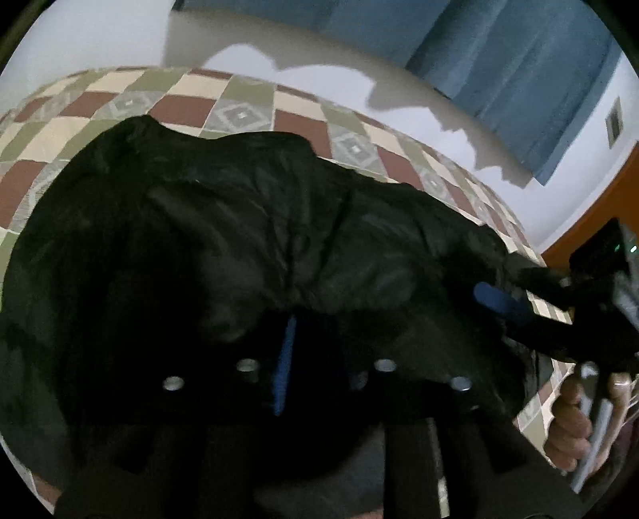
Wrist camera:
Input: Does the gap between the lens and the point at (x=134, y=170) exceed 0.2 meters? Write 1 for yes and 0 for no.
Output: 0
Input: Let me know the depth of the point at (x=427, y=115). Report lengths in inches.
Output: Maybe 25.1 inches.
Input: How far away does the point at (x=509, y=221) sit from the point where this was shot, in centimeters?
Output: Depth: 65.0 centimeters.
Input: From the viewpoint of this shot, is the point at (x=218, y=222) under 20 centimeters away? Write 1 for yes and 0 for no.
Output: 1
